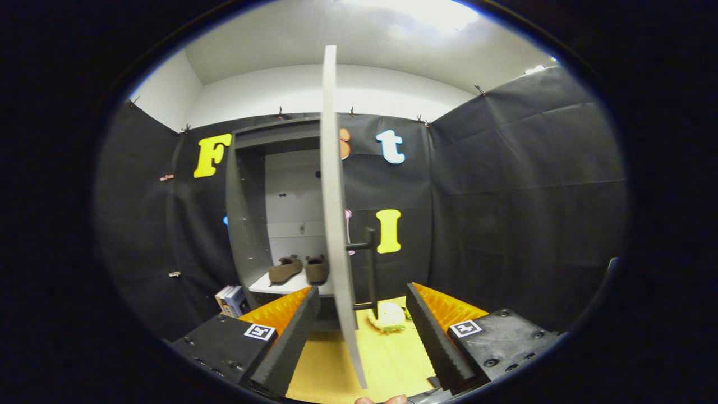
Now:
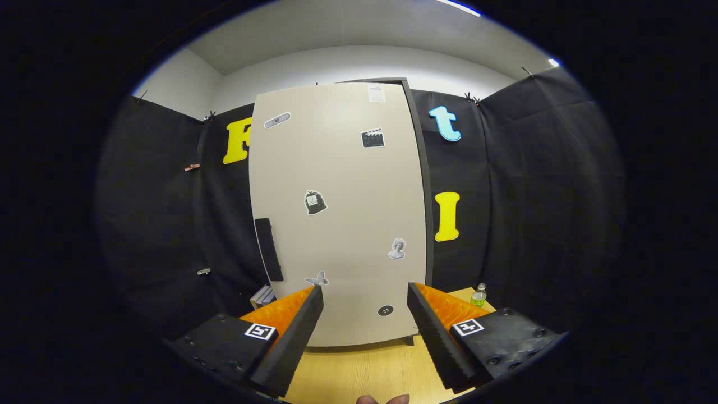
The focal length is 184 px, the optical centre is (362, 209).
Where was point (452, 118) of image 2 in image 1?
[398, 141]
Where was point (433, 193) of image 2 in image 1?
[374, 211]
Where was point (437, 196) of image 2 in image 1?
[378, 213]
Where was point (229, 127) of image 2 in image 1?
[201, 142]
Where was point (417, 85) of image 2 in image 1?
[370, 109]
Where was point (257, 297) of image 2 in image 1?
[221, 296]
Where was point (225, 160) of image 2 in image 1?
[196, 174]
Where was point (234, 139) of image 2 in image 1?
[204, 156]
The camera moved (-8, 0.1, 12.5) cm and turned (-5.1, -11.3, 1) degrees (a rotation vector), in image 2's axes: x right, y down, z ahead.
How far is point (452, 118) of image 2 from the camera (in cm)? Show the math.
In image 1: (398, 141)
Lens distortion: too large to triangulate
Depth by eye ≈ 77.5 cm
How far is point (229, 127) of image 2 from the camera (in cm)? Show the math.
In image 1: (201, 142)
Lens distortion: too large to triangulate
Depth by eye ≈ 70.5 cm
